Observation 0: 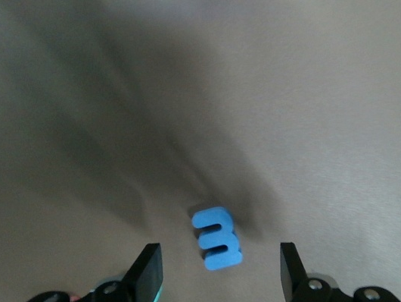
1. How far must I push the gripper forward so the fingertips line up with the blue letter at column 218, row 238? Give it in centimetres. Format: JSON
{"estimate_cm": 1.9}
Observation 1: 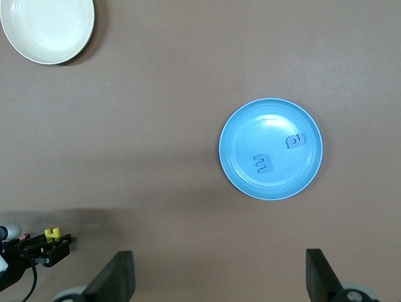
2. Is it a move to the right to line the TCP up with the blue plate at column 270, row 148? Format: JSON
{"estimate": true}
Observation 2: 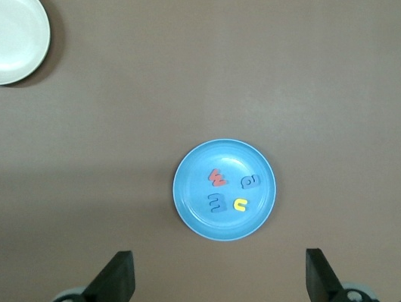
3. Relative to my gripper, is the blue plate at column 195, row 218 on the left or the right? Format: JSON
{"estimate": "left"}
